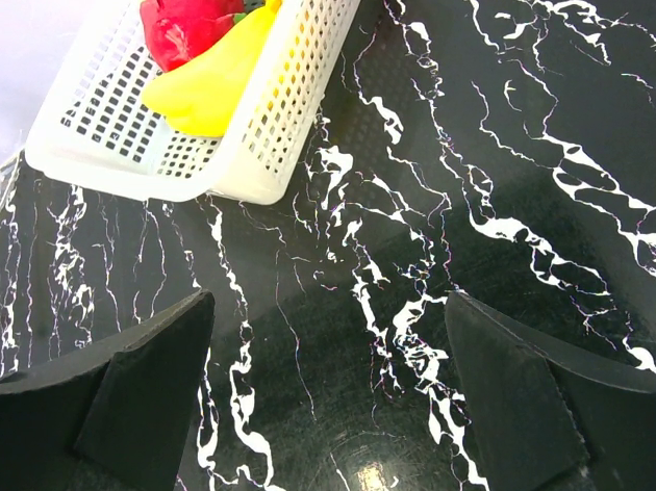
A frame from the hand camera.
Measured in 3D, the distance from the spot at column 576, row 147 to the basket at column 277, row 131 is 19.8 centimetres.
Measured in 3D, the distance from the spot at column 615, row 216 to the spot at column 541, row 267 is 4.8 centimetres.
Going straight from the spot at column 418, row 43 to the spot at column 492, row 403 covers 30.8 centimetres.
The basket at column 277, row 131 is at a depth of 29.9 centimetres.
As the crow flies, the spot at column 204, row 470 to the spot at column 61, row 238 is 35.0 centimetres.
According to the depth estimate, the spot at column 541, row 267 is 23.6 centimetres from the camera.
